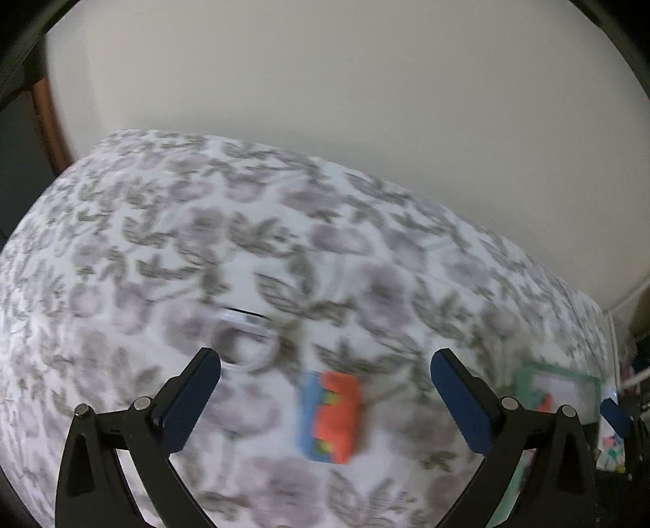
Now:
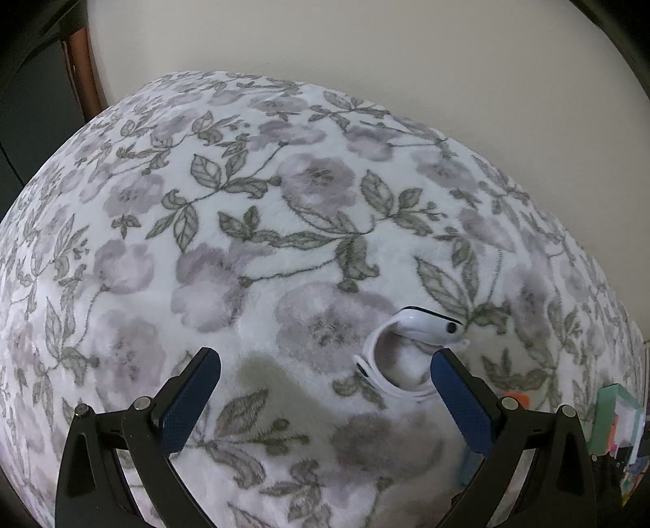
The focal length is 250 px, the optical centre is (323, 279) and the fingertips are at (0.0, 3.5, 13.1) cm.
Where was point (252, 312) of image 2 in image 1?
[151, 320]
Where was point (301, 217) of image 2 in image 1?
[183, 257]
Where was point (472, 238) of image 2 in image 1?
[316, 250]
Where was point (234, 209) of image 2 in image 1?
[145, 257]
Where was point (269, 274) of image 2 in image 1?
[162, 297]
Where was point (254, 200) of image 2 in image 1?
[157, 249]
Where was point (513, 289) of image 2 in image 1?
[357, 286]
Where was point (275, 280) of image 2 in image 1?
[166, 300]
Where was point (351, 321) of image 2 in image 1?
[204, 321]
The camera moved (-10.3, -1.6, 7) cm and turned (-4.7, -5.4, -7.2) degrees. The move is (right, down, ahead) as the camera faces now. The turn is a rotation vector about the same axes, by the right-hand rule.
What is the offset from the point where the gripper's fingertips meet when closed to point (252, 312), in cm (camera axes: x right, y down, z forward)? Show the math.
In image 1: (151, 320)
Lens distortion: too large to triangulate
Depth by eye: about 13.9 cm
Right of the camera: about -4.1 cm
Down from the camera: about 1.9 cm
Offset = (right, down, depth) - fingertips = (-4.1, 1.9, 13.9) - (0.0, 3.5, 13.1) = (-4.1, -1.6, 0.8) cm
If I closed now, would that point be between the fingertips? maybe
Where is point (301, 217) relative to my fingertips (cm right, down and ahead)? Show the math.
In image 1: (183, 257)
Lens distortion: too large to triangulate
Depth by eye: about 17.2 cm
Right of the camera = (x - centre x) * depth / focal length = (301 - 323) * 17.2 / 250 = -1.5 cm
Down from the camera = (y - centre y) * depth / focal length = (217 - 279) * 17.2 / 250 = -4.3 cm
Offset = (right, down, depth) - fingertips = (-1.5, -4.3, 17.2) - (0.0, 3.5, 13.1) = (-1.5, -7.8, 4.1) cm
If I closed now, would that point be between the fingertips? no
